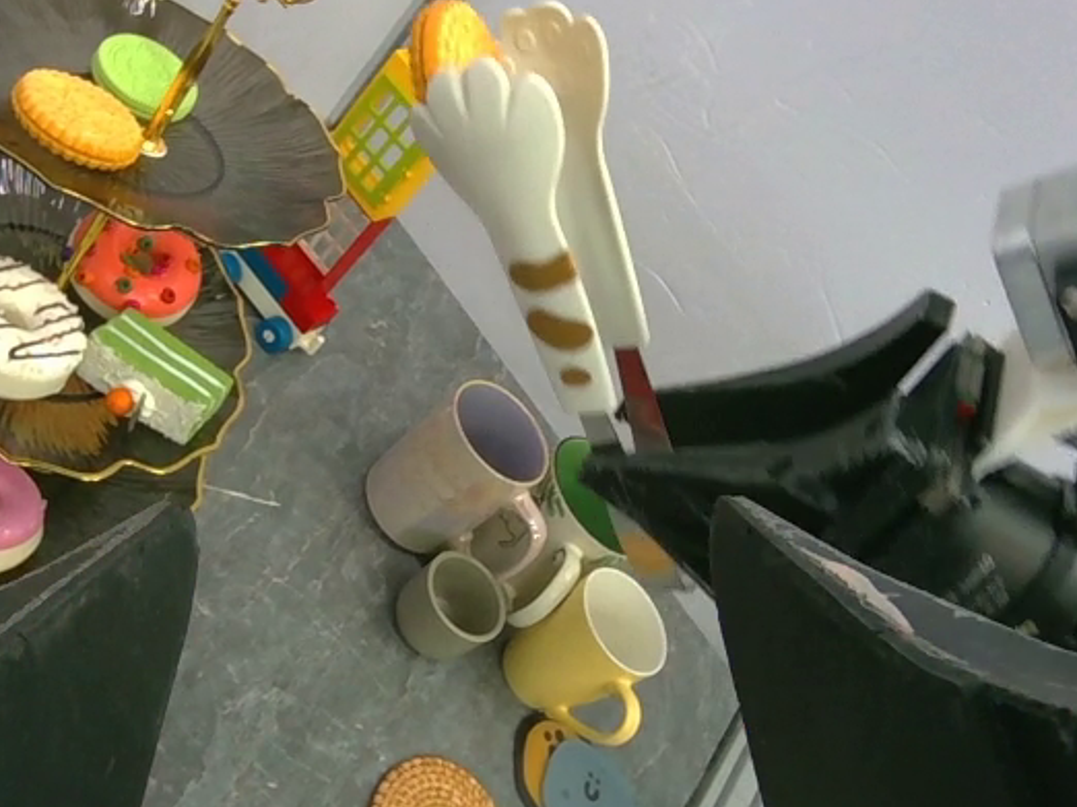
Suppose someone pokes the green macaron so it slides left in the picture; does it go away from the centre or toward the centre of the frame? away from the centre
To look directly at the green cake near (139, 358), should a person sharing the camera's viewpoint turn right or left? left
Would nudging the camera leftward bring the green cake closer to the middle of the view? yes
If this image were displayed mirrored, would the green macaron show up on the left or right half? right
